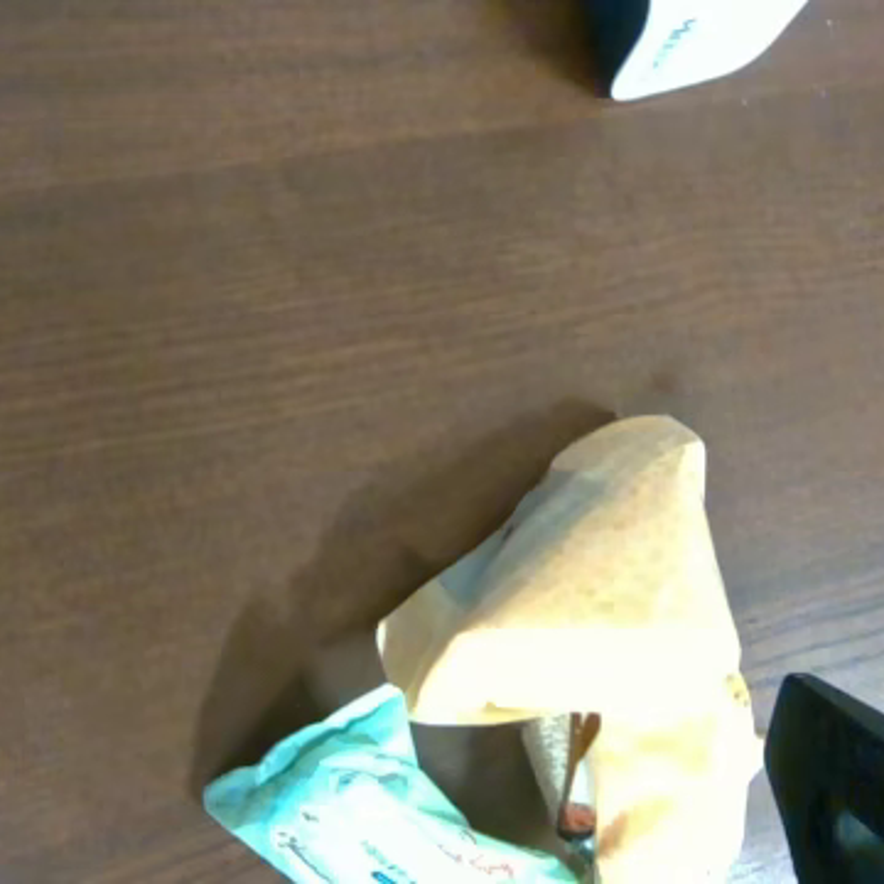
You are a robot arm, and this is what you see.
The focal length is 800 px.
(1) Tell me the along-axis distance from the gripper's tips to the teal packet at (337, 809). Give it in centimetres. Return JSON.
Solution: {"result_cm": 11.0}
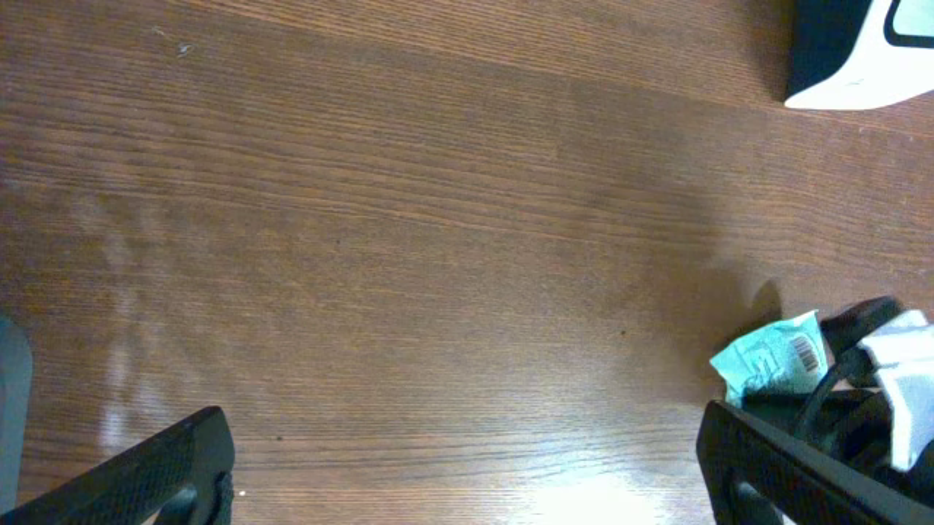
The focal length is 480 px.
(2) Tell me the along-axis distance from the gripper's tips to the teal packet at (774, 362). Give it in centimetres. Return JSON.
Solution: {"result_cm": 19.7}
